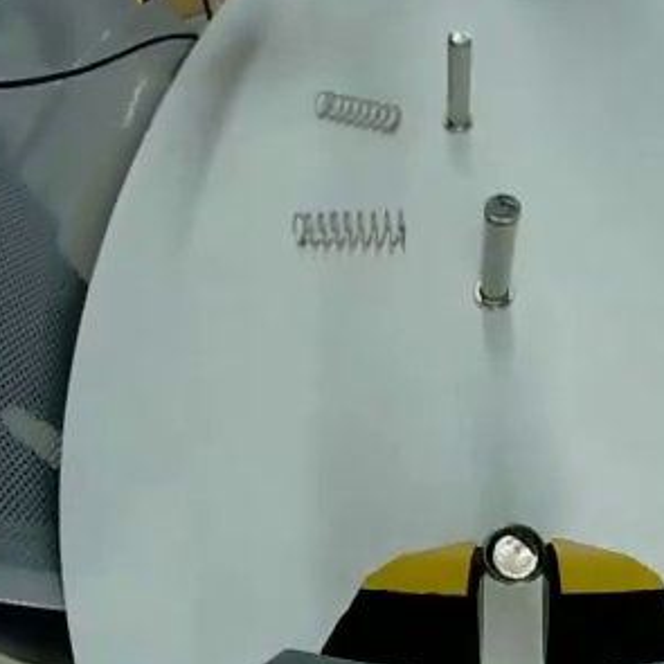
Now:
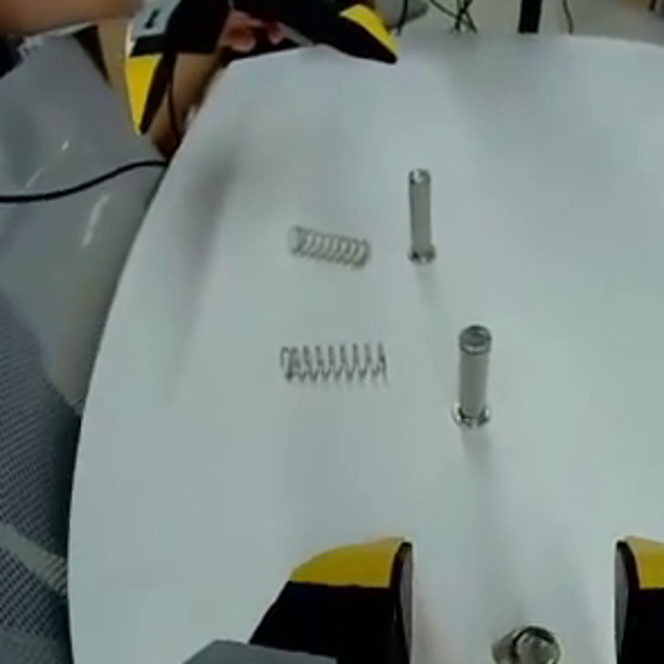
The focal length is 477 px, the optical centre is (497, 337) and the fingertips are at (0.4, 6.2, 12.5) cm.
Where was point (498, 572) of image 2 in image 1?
[503, 468]
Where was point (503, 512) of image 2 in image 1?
[518, 406]
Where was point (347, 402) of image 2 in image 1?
[361, 272]
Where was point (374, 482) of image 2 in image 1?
[380, 363]
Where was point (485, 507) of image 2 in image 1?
[499, 399]
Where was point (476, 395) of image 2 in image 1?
[499, 273]
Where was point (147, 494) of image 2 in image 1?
[144, 369]
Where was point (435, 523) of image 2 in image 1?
[444, 410]
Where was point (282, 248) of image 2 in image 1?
[308, 112]
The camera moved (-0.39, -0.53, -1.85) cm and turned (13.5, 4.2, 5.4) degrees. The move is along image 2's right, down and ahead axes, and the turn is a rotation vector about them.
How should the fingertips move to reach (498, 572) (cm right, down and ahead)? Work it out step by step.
Match in image 1: (503, 468)
Lens distortion: too large to triangulate
Estimated depth: about 17.4 cm
Right of the camera: about 0.0 cm
Down from the camera: about 9.4 cm
From the fingertips = (right, down, depth) - fingertips = (0.0, 9.4, 17.4) - (0.4, 6.2, 12.5) = (-0.4, 3.2, 4.9) cm
Would closing now pinch that exact spot? no
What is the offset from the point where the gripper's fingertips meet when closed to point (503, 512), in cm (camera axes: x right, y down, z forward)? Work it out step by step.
Match in image 1: (518, 406)
Lens distortion: too large to triangulate
Estimated depth: about 19.1 cm
Right of the camera: about 0.2 cm
Down from the camera: about 7.3 cm
From the fingertips = (right, down, depth) - fingertips = (0.2, 7.3, 19.1) - (0.4, 6.2, 12.5) = (-0.2, 1.1, 6.6) cm
Would closing now pinch that exact spot? no
